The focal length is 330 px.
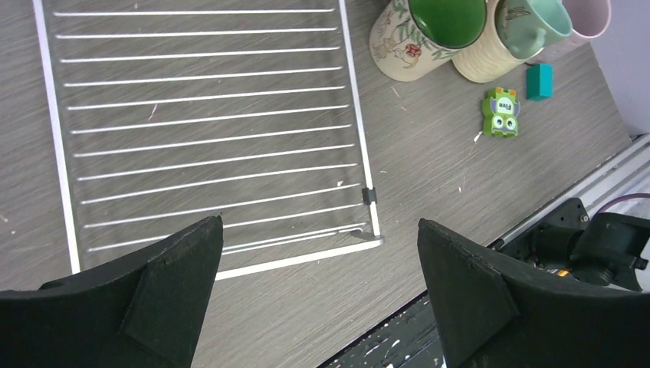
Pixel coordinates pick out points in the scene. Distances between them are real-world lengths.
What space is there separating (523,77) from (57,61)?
2.080 ft

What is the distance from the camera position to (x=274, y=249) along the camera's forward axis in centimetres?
41.5

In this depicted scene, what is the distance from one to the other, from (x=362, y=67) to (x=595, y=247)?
36.7cm

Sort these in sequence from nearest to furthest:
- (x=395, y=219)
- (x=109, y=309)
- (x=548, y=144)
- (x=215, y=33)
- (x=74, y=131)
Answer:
(x=109, y=309), (x=74, y=131), (x=215, y=33), (x=395, y=219), (x=548, y=144)

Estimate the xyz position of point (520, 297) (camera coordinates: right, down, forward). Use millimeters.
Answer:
(43, 24, 72)

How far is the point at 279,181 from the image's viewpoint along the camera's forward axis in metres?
0.42

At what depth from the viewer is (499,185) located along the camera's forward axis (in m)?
0.51

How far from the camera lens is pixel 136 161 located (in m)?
0.38

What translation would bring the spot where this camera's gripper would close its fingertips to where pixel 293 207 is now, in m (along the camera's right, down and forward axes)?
(-0.037, 0.009, 0.274)

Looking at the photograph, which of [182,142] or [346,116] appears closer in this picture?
[182,142]

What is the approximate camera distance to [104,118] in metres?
0.37

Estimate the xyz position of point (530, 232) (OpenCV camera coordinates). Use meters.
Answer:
(0.318, 0.072, 0.508)

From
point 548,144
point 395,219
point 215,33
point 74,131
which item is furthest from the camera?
point 548,144

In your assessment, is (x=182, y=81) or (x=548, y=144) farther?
(x=548, y=144)

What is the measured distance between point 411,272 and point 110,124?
0.42 metres

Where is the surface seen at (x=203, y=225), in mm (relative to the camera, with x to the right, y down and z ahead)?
(-48, 15, 132)

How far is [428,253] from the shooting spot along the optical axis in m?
0.14

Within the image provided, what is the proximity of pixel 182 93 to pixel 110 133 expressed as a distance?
0.300ft

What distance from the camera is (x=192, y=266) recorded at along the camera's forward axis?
11.7 centimetres

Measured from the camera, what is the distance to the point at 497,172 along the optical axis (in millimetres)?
505

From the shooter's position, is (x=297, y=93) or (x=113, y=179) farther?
(x=297, y=93)

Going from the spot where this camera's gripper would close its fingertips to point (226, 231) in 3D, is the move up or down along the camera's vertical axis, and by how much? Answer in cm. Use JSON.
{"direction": "down", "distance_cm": 3.7}

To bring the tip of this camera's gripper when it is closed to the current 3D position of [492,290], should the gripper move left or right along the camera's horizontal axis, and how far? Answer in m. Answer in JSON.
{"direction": "right", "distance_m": 0.045}

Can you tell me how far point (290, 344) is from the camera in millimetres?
416

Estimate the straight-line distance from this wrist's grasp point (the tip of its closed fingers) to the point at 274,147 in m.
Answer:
0.28

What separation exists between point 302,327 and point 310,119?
26.7 centimetres

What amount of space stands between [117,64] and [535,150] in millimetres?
600
